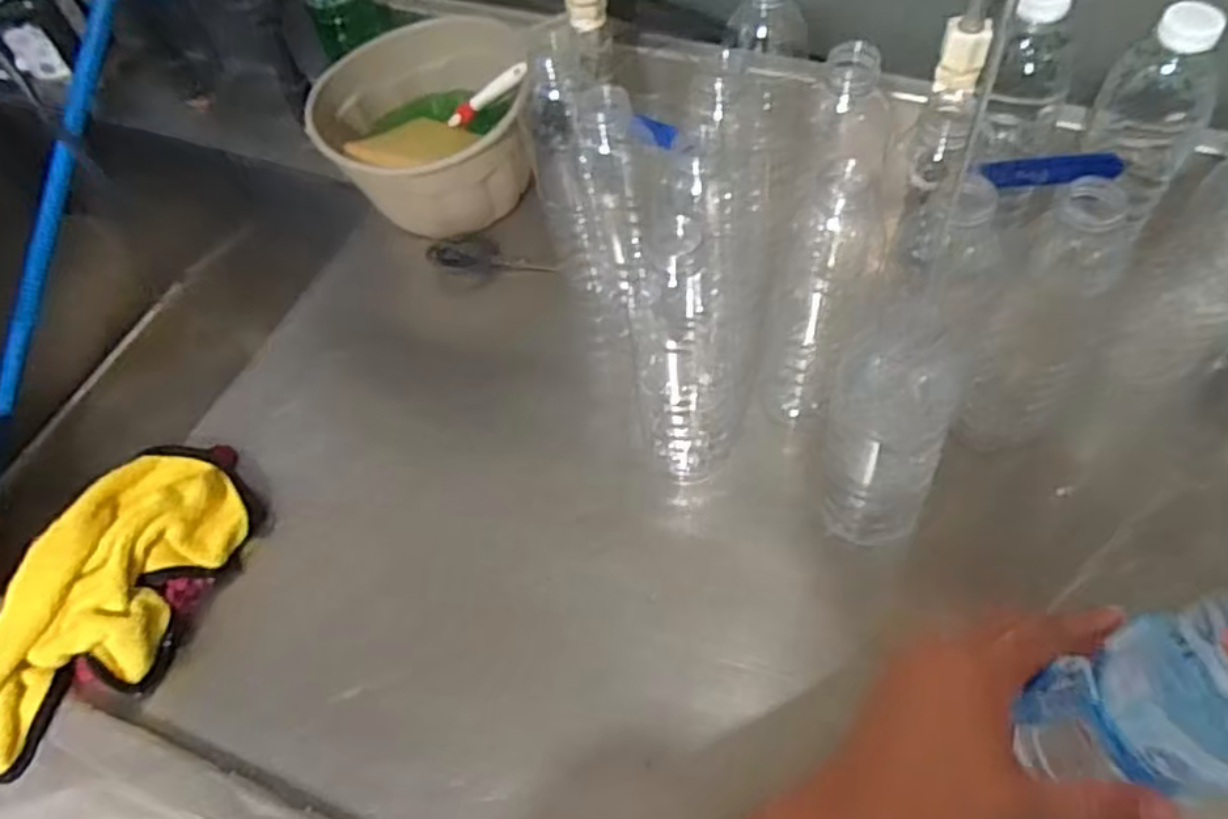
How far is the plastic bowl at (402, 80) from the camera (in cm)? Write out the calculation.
Edges: (305, 132), (528, 132)
True size ≈ 18.3 cm
Size in pixels = 528 − 305 = 223 px
Focal length ≈ 850 px
Distance from the camera = focal length × true size / size in pixels = 850 × 18.3 / 223 = 69.8 cm
